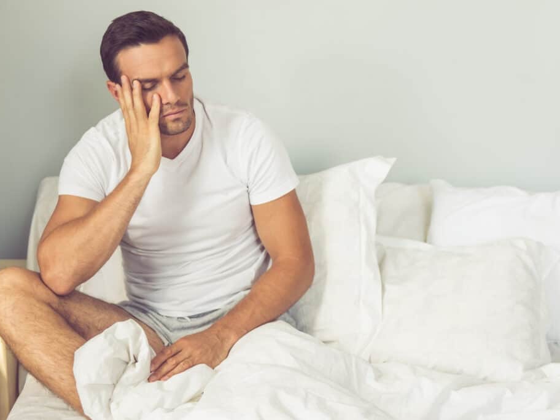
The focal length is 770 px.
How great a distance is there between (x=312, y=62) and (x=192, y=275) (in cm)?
78

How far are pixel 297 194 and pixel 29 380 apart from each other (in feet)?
2.67

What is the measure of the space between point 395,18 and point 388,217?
59cm

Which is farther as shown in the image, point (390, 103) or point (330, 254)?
point (390, 103)

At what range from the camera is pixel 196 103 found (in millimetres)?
1947

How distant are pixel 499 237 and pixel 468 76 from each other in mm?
531

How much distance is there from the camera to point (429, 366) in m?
1.75

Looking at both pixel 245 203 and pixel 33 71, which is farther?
pixel 33 71

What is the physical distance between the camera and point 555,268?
2.00m

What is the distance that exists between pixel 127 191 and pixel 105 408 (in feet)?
1.58

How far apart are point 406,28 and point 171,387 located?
1326mm

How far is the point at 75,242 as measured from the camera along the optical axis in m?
1.72

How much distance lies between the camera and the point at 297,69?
2304 millimetres

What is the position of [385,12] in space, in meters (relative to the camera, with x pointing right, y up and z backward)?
(0.31, 0.58, -2.27)

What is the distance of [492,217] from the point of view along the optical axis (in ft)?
6.75

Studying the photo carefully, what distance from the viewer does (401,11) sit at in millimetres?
2263

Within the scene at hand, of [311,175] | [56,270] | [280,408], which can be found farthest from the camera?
[311,175]

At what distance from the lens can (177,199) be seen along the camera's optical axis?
186 cm

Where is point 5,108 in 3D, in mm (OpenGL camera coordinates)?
(-822, 305, -2306)

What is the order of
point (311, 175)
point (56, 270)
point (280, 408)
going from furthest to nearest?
point (311, 175)
point (56, 270)
point (280, 408)

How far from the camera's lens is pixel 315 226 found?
1985 mm

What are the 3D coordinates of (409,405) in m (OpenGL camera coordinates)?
(0.25, -0.38, -1.52)

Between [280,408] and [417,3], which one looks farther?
[417,3]
